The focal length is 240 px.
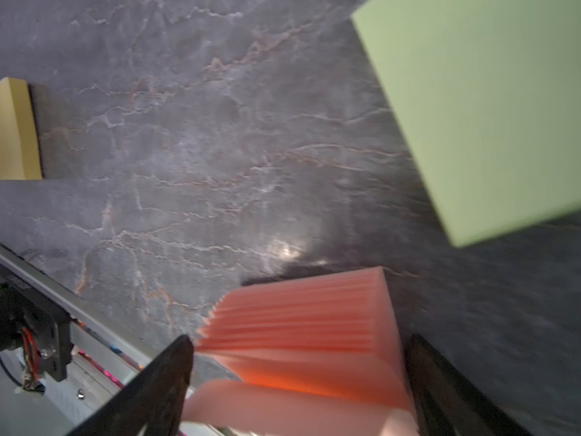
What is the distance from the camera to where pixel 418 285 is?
0.093 metres

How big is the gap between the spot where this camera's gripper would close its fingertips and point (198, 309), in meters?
0.082

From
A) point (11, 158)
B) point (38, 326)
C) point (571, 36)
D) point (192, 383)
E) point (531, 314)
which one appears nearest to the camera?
point (571, 36)

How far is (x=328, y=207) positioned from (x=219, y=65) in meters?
0.085

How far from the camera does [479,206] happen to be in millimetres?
63

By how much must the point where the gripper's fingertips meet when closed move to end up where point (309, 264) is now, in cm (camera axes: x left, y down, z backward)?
(-0.6, -2.9, -1.7)

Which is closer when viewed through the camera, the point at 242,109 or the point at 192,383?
the point at 242,109

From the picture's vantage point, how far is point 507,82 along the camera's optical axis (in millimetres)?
64

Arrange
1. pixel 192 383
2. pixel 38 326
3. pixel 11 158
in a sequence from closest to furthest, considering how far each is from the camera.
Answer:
pixel 192 383 < pixel 11 158 < pixel 38 326

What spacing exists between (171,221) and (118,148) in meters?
0.064

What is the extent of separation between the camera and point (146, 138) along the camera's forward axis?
0.152 meters

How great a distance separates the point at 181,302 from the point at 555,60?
191 mm

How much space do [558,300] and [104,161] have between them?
0.809 feet

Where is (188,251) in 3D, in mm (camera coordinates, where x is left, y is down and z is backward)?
(61, 19, -149)

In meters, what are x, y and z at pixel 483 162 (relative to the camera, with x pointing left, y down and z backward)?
(-0.053, -0.014, -0.065)

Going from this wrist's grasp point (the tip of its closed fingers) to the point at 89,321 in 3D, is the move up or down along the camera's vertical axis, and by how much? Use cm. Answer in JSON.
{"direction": "down", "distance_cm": 3.6}

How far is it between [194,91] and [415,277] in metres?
0.135

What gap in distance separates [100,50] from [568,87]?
23.1 centimetres

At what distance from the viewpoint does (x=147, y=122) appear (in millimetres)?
150

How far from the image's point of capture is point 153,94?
144 millimetres

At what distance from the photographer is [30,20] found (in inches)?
7.73

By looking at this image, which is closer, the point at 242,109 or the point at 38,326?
the point at 242,109

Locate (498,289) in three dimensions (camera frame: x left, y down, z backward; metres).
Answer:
(-0.071, 0.022, -0.081)

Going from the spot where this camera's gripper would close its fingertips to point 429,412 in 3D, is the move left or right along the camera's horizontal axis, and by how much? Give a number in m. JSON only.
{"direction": "right", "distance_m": 0.043}

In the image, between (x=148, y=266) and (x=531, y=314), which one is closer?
(x=531, y=314)

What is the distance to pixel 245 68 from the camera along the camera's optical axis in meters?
0.114

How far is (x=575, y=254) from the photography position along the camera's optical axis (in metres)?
0.071
